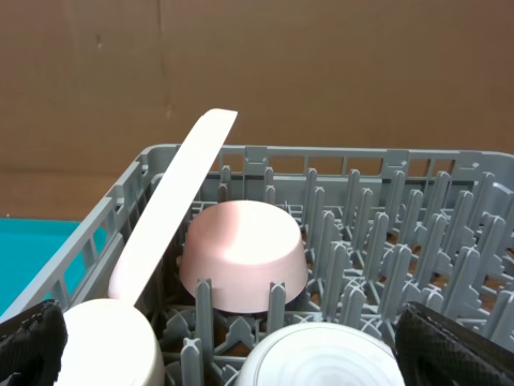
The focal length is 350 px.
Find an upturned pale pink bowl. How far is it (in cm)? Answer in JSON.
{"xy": [243, 257], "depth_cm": 26.6}
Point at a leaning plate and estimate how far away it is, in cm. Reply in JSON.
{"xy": [175, 198], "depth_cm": 22.8}
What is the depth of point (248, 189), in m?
0.493
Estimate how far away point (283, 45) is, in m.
0.528
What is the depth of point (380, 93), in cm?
54.9
